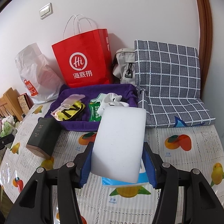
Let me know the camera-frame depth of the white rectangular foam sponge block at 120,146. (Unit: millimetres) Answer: Looks like 94 mm.
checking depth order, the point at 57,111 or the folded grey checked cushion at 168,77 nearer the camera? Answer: That's the folded grey checked cushion at 168,77.
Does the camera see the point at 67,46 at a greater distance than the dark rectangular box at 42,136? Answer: yep
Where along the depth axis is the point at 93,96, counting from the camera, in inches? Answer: The camera is 17.7 in from the point at 93,96.
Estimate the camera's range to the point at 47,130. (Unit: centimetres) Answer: Around 27.4 cm.
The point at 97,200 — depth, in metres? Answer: 0.173 m.
